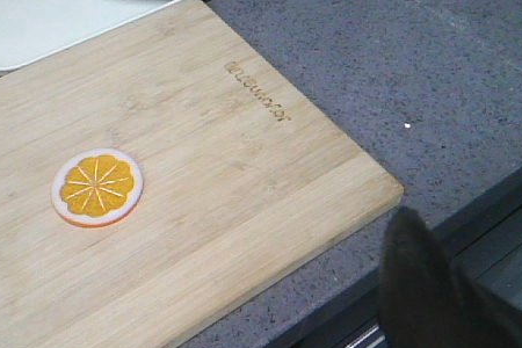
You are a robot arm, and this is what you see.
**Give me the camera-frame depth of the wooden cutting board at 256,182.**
Around 35.7 centimetres

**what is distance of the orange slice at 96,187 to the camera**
Around 35.6 centimetres

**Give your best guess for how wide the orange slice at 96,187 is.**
Around 5.7 centimetres

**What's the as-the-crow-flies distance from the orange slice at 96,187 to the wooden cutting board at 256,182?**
Around 10.0 centimetres

